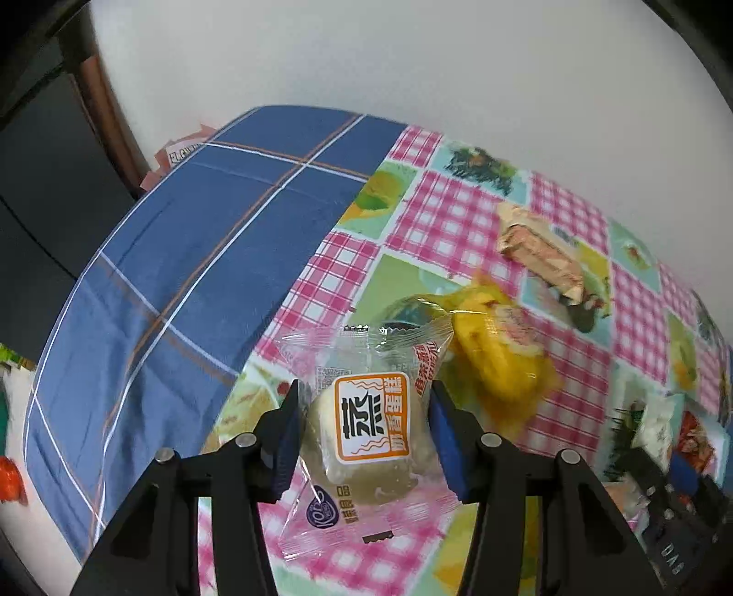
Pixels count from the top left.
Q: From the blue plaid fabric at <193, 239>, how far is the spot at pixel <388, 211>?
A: 19.3 centimetres
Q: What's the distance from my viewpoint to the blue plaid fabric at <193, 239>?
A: 23.5 centimetres
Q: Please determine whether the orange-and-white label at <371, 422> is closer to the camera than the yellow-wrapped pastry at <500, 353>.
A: yes
